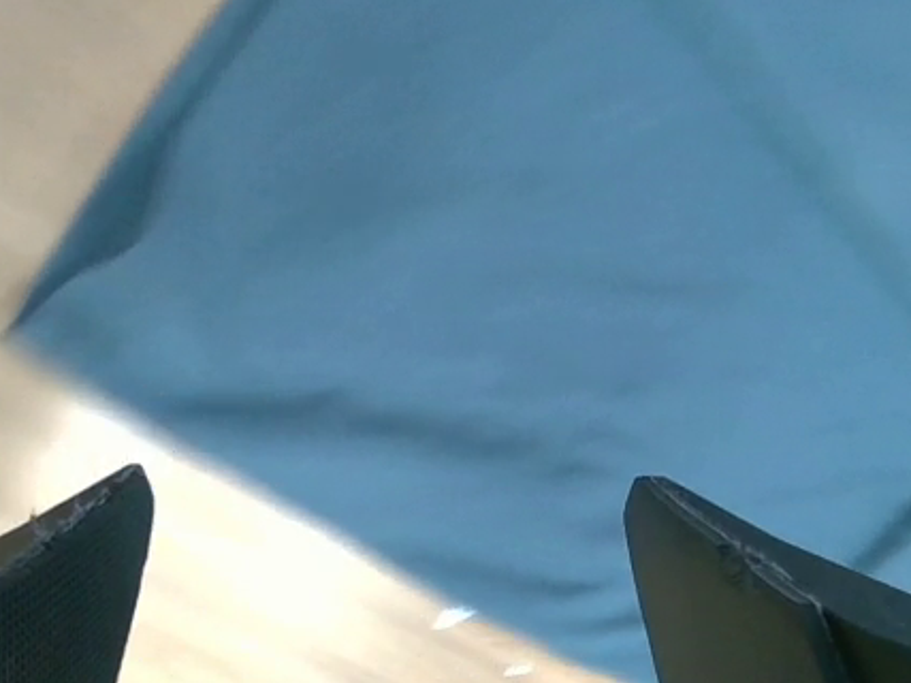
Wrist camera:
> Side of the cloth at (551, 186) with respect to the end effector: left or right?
I'm going with right.
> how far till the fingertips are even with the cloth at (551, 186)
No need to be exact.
About 0.17 m, forward only.
